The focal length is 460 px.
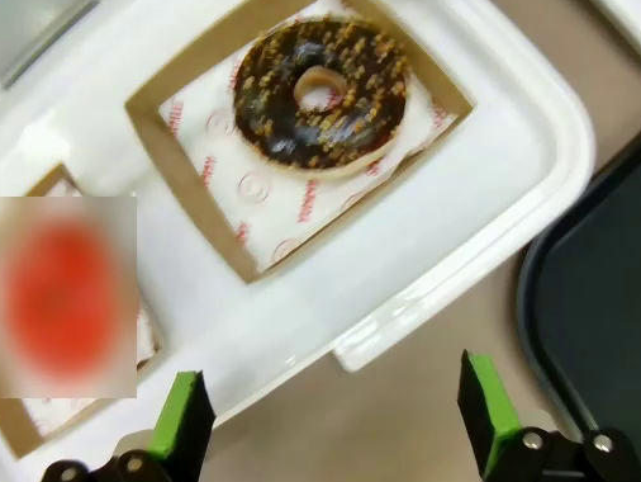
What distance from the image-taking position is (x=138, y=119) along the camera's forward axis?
24.0cm

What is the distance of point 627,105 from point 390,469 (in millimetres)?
260

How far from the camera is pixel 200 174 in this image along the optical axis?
0.829ft

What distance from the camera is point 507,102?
23.1 cm

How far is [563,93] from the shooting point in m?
0.213

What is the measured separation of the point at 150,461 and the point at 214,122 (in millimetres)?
206

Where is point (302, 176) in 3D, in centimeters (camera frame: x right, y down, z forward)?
(-1.0, -3.4, 24.3)

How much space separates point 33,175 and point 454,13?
292mm

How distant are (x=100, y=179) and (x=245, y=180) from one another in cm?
10.1

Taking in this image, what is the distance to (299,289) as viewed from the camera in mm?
241

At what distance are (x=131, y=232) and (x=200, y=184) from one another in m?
0.052

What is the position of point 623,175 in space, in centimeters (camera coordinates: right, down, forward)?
(17.9, -3.9, 22.7)

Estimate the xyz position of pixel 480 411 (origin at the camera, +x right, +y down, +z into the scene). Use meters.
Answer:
(0.047, 0.049, 0.121)

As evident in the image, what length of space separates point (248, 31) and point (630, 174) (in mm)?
242

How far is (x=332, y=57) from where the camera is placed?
22.1cm

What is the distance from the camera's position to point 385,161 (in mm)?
238

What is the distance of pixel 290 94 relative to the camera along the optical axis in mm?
219

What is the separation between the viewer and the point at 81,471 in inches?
3.59
